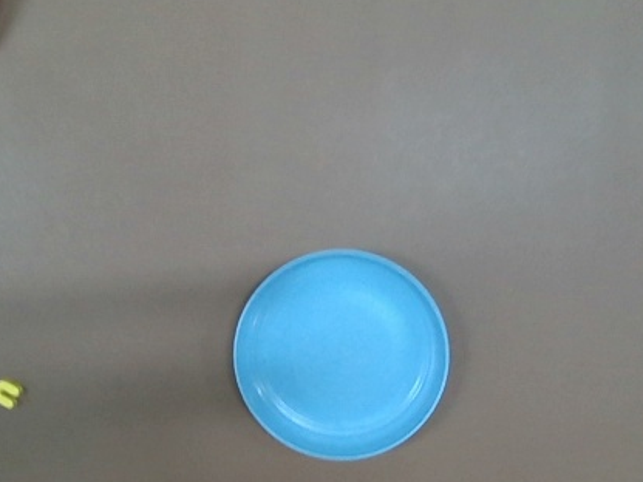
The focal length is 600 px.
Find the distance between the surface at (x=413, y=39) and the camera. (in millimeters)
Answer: The depth is 543 millimeters.
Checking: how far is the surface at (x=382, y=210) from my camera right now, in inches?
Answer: Approximately 21.8 inches.
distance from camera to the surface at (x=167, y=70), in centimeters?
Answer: I'd estimate 56.1 centimeters.
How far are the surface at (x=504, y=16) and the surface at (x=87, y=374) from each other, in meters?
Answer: About 0.513 meters.
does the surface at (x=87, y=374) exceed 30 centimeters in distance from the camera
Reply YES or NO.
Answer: YES.
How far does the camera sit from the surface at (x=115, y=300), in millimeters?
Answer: 577 millimeters.
